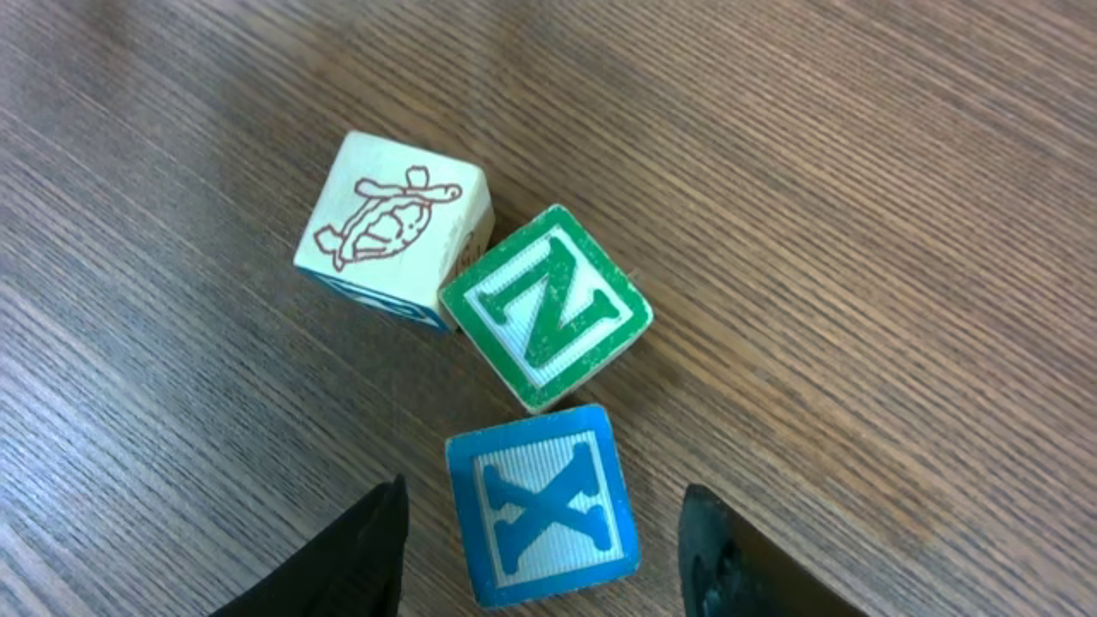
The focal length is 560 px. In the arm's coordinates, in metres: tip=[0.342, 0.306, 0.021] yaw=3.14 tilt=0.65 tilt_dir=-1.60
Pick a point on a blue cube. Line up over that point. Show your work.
Blue cube: at (551, 539)
Spot straight below the gripper: (542, 509)
Gap right in the picture ≈ 0.002 m
Gap up in the picture ≈ -0.004 m
Picture right, in the arm's axes = (cos(yaw), sin(yaw)) = (cos(3.14), sin(3.14)) = (-1.000, 0.002)
Picture up, in the arm's axes = (-sin(yaw), cos(yaw)) = (-0.002, -1.000)
Move = gap right × picture right + gap up × picture up = 0.002 × (-1.000, 0.002) + (-0.004) × (-0.002, -1.000) = (-0.002, 0.004) m
Goal = tip + move = (0.342, 0.306) + (-0.002, 0.004) = (0.340, 0.310) m
Distance to move = √((-0.002)² + 0.004²) = 0.004 m
Lined up before moving (within 0.02 m)? 0.004 < 0.02, so yes
